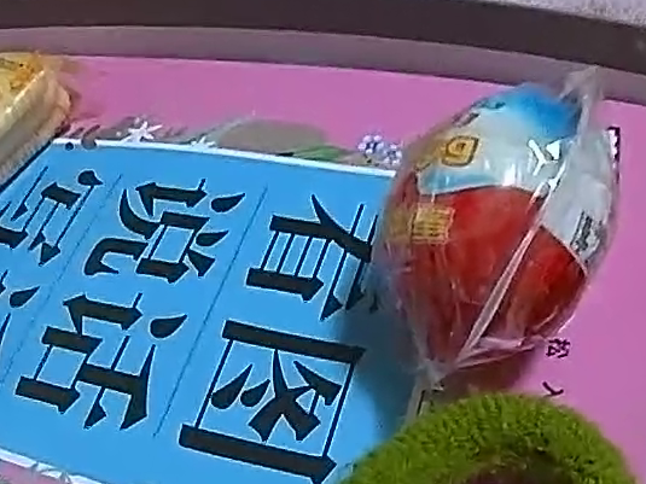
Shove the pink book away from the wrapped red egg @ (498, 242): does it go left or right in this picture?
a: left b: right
a
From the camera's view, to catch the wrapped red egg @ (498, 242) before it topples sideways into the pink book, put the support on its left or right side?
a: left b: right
a
